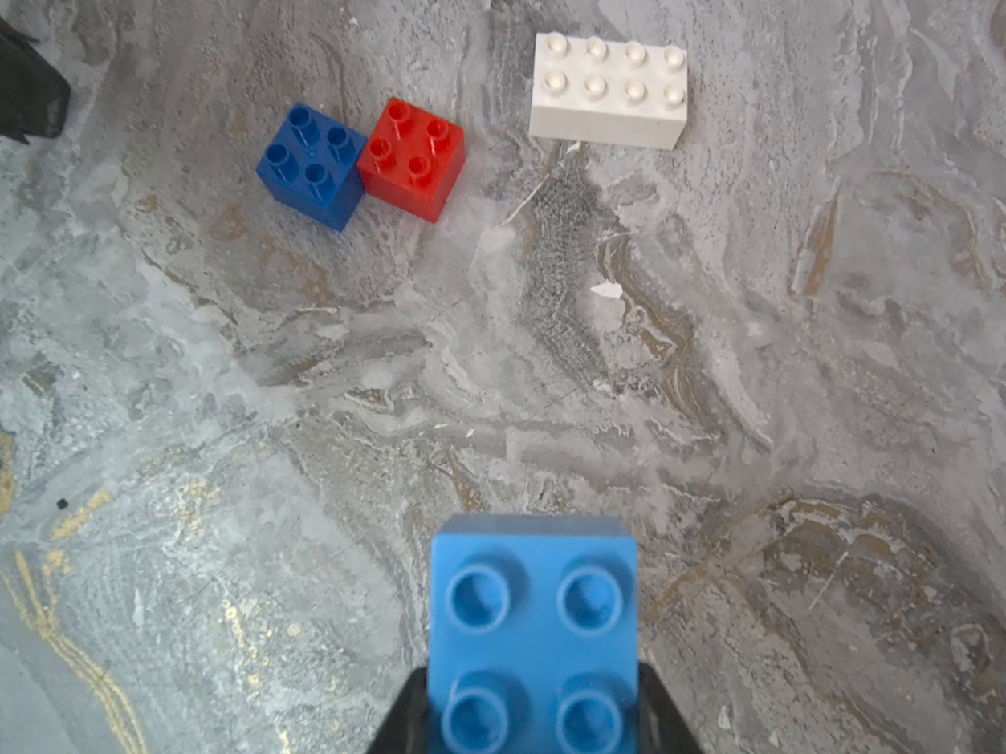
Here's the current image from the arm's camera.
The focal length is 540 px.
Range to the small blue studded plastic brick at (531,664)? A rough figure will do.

8 cm

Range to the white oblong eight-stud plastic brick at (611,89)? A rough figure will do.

22 cm

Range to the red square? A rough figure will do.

20 cm

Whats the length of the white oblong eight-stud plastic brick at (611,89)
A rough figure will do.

6 cm

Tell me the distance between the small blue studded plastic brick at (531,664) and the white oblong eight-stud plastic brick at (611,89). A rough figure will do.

21 cm

